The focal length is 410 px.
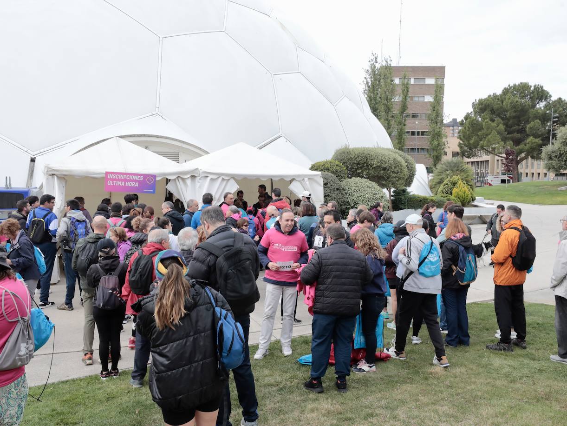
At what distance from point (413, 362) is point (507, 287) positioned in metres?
1.62

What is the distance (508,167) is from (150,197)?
5825 centimetres

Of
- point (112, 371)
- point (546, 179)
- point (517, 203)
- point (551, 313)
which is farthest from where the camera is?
point (546, 179)

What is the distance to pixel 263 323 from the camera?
5.23 metres

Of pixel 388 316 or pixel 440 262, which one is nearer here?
pixel 440 262

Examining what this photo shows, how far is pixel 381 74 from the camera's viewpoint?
28713 mm

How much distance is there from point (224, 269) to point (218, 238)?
0.27 meters

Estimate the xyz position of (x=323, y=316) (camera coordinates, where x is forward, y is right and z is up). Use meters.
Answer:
(4.26, 0.41, -1.07)

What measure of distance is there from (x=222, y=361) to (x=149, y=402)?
189 centimetres

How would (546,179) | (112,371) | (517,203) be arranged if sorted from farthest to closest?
(546,179)
(517,203)
(112,371)

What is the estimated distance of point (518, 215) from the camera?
5370 millimetres

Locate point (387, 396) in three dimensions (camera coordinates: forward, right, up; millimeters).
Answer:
(4258, 1084, -1902)

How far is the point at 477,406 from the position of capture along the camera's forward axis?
4.08 metres

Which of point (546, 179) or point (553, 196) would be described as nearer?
point (553, 196)

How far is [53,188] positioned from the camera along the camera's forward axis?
9.36 meters

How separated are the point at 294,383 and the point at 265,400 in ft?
1.55

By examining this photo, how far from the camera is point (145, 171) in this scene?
9.90 m

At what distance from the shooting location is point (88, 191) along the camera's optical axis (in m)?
13.2

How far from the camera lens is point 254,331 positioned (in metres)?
6.16

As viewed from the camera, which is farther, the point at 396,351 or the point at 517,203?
the point at 517,203

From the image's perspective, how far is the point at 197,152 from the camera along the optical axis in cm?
1375

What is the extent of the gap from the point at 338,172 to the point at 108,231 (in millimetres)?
10851

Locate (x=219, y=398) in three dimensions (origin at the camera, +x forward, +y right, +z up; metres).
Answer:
(2.83, -0.43, -1.27)
